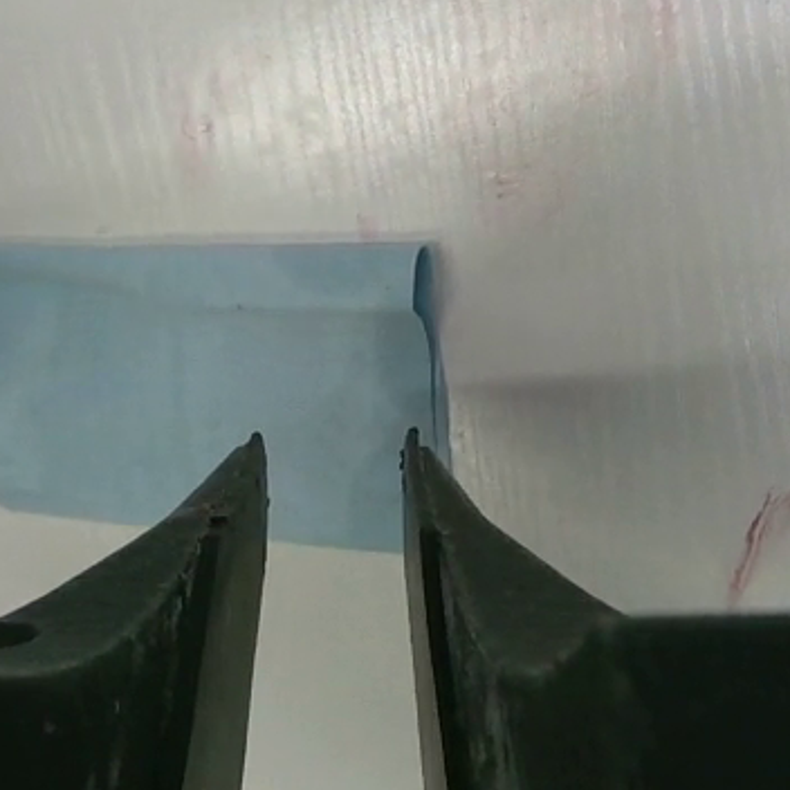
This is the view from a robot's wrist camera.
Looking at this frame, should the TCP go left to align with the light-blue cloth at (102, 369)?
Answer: yes
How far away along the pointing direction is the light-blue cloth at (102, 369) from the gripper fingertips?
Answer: It's 50 millimetres.
